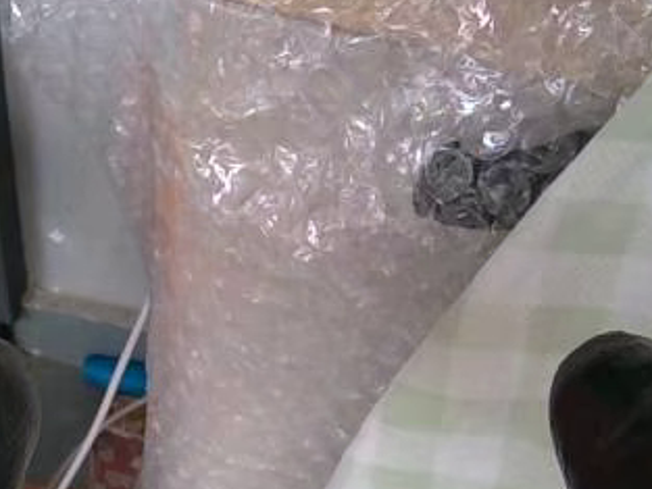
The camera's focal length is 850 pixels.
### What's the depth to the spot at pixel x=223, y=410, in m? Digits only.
0.259

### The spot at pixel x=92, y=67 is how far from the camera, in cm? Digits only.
22.1

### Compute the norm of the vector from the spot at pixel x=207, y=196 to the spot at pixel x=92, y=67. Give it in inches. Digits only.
1.8

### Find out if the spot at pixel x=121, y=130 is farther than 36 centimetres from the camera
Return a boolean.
False

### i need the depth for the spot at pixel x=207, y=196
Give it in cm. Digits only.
21.8

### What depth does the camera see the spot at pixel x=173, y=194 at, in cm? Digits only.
22.8

